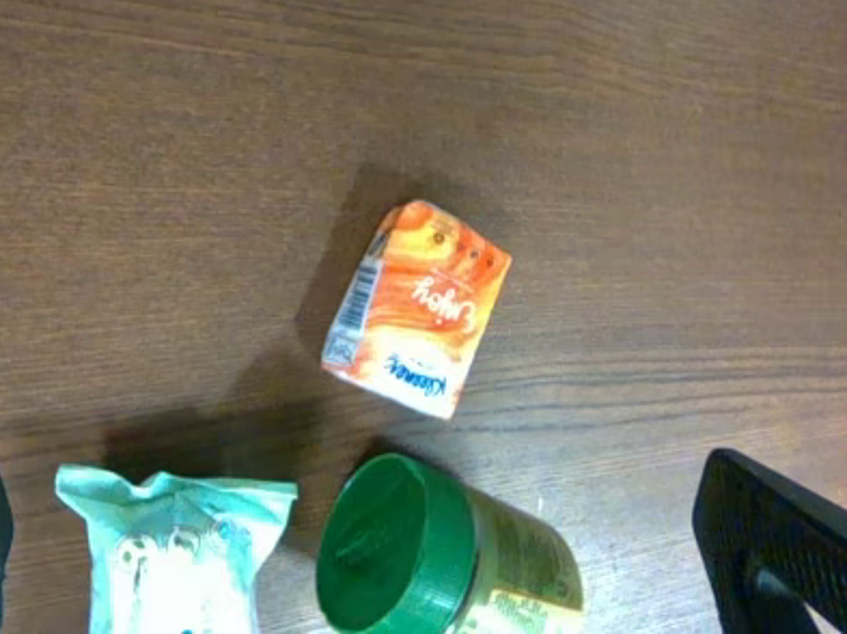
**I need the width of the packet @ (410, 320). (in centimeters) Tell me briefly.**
Around 5.6 cm across.

